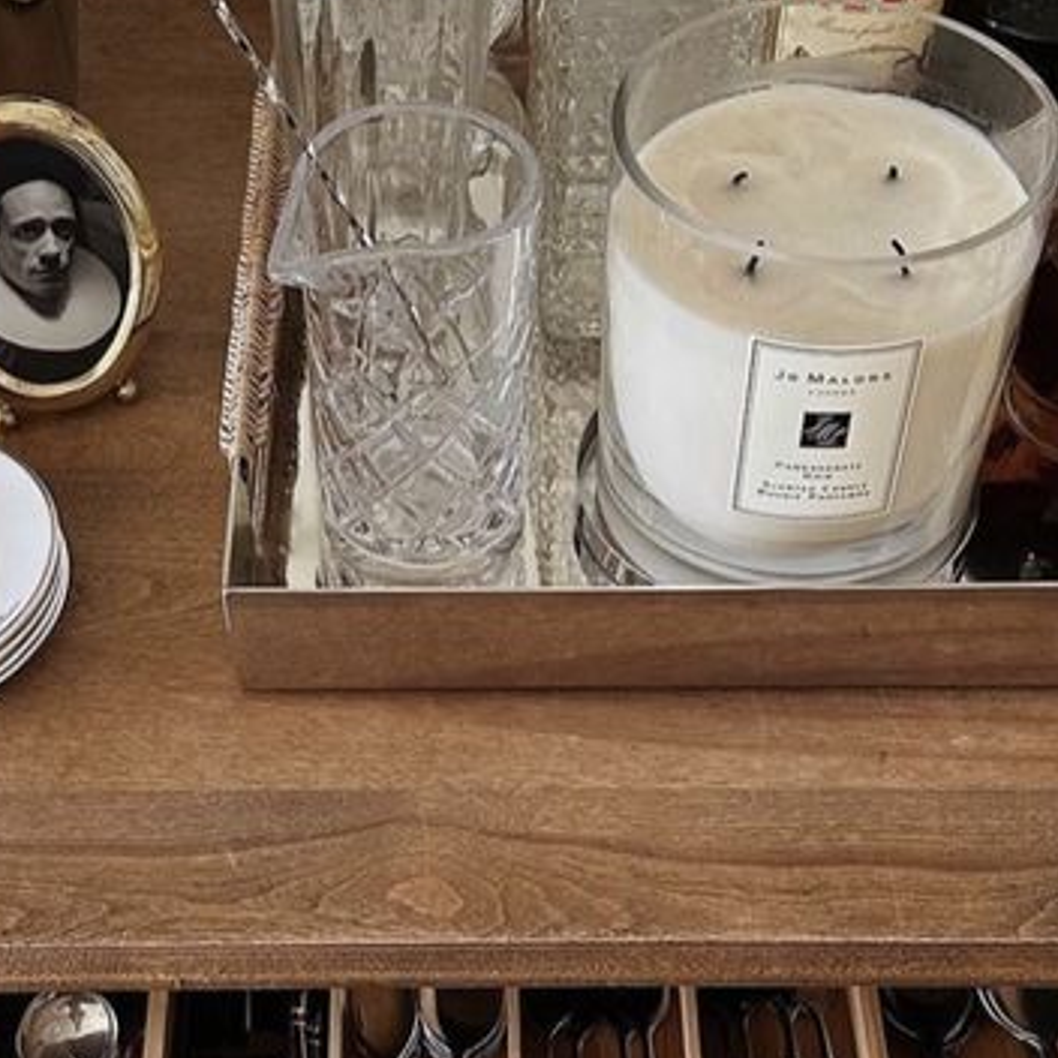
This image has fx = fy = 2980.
**Tell me if the glass candle vessel seen at (810,293) would slide into a 20 cm opening without touching the sides. Write 1 for yes and 0 for no.**
1

**What's the depth to the glass candle vessel seen at (810,293)?**
94 cm or so.

